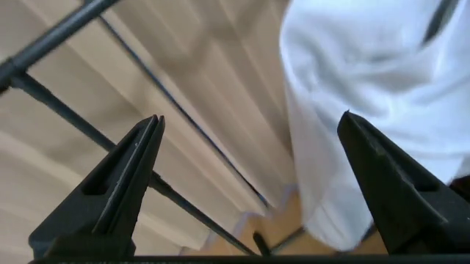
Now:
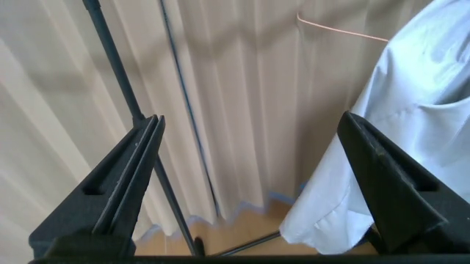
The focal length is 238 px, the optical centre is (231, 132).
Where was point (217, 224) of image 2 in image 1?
[269, 214]
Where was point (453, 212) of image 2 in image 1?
on the gripper
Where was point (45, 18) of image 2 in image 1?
[33, 101]
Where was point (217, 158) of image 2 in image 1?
[243, 158]
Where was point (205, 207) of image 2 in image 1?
[251, 202]
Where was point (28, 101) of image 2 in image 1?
[55, 173]
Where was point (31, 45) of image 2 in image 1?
[34, 128]
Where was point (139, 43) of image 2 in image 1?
[122, 86]
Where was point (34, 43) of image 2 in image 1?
[35, 126]
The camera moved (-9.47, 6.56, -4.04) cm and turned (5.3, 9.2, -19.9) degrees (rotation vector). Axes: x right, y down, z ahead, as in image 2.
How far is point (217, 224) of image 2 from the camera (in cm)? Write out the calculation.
Same point in image 1: (269, 214)
Lens distortion: small
Corrected for the turn = (269, 214) rotated by (-5.3, -9.2, 19.9) degrees = (197, 241)
Parallax in x = 197 - 217 = -20 px
Pixels from centre = 197 - 231 = -34 px
Depth = (focal length * move right - pixels from centre * move ahead) / parallax = (238 * (-9.47) - (-34) * (-4.04)) / (-20) = (-2253.86 - 137.36) / (-20) = -2391.22 / (-20) = 119.6 cm
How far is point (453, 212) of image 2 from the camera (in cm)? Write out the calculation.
Same point in image 1: it moves with the camera, so can't triangulate
Depth by eye ≈ 10.3 cm
